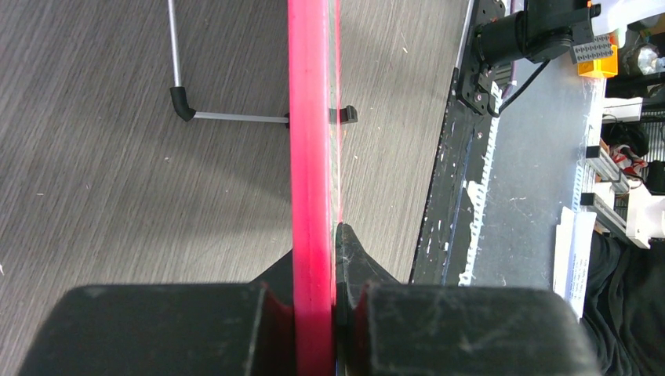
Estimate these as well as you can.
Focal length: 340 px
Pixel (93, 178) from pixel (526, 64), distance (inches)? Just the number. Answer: 26.5
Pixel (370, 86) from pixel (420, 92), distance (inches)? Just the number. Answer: 3.4
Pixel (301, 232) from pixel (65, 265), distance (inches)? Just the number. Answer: 9.3
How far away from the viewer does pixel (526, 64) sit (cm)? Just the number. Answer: 60.6
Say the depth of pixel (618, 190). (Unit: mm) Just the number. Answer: 898
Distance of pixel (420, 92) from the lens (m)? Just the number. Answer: 0.434
